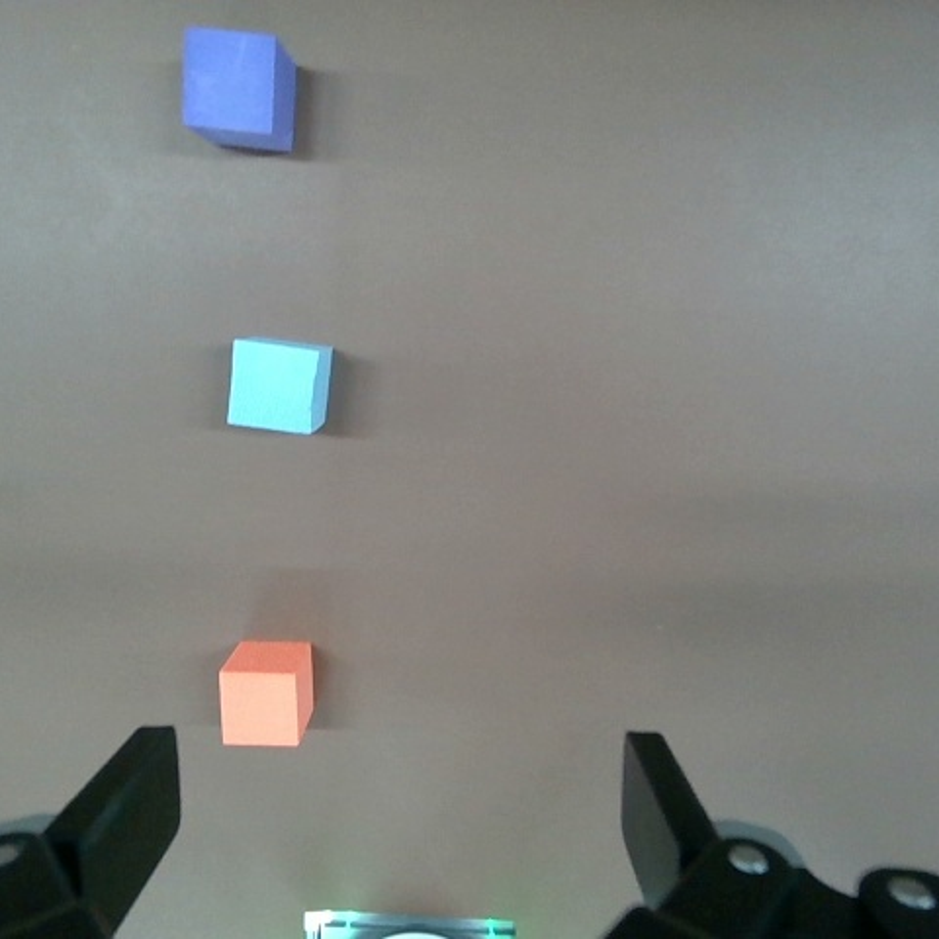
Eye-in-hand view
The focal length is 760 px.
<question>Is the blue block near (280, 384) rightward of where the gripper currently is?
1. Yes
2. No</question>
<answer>2</answer>
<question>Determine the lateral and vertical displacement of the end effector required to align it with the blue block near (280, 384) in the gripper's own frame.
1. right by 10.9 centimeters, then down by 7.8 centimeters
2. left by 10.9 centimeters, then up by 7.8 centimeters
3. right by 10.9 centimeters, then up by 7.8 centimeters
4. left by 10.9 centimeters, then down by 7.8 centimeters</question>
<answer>2</answer>
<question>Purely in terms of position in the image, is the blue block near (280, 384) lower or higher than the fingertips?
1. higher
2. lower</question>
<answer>1</answer>
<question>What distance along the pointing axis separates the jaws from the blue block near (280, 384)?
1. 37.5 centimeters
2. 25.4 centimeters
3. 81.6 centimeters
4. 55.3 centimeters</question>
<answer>1</answer>
